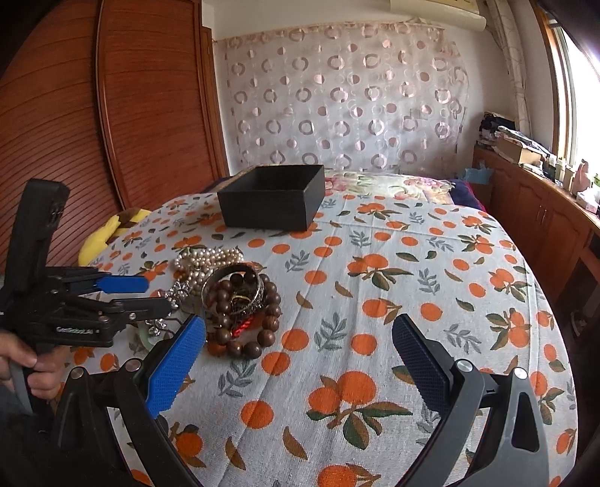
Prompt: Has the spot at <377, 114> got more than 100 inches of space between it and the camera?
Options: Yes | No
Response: No

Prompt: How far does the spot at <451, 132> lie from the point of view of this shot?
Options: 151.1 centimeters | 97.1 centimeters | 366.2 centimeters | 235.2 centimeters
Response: 151.1 centimeters

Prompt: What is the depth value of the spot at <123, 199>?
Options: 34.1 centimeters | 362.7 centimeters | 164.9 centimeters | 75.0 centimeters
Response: 75.0 centimeters

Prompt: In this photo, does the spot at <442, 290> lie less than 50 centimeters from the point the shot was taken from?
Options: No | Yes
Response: Yes

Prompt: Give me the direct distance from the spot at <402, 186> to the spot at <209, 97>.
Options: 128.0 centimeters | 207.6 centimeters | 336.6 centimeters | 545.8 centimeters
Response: 128.0 centimeters

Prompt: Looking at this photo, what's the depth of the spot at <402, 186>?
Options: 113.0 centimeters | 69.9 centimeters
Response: 113.0 centimeters

